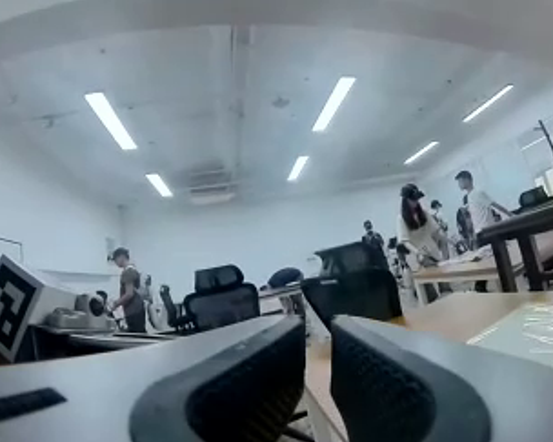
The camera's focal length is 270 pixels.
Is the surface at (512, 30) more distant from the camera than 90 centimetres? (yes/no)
Yes
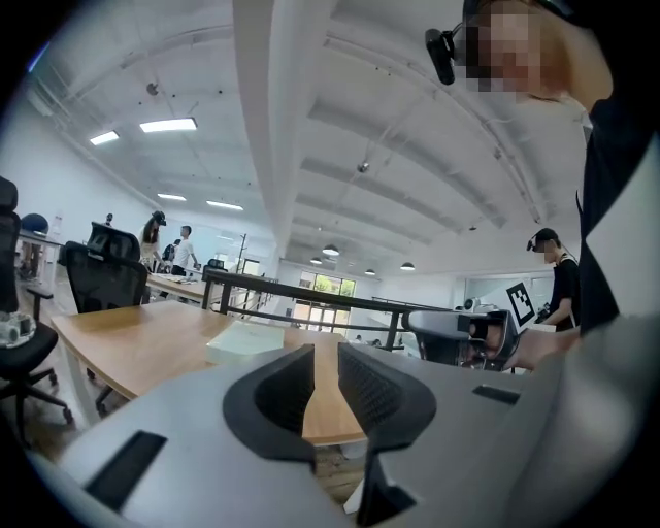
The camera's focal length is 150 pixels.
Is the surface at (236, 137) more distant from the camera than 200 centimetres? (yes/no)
Yes
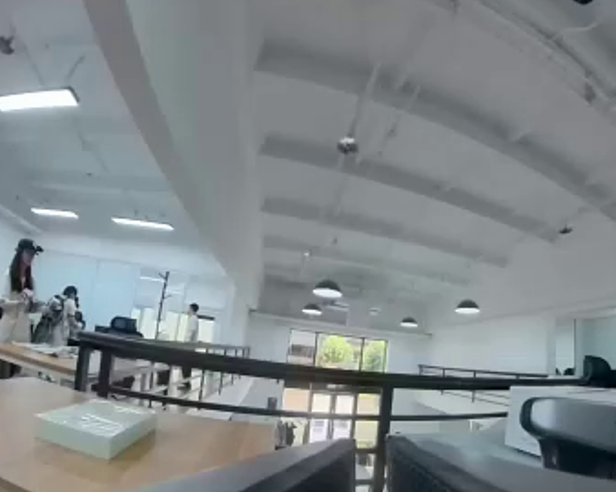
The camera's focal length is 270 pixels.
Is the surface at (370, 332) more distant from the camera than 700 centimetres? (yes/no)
No
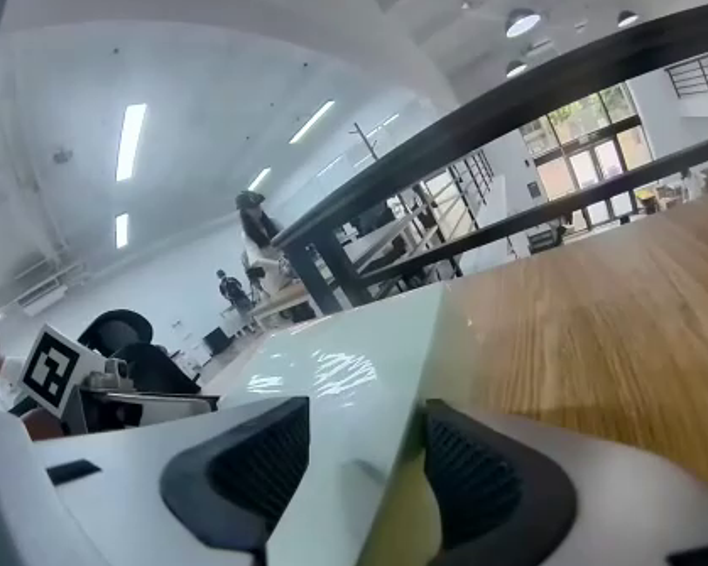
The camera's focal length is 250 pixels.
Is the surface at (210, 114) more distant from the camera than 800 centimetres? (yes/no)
No
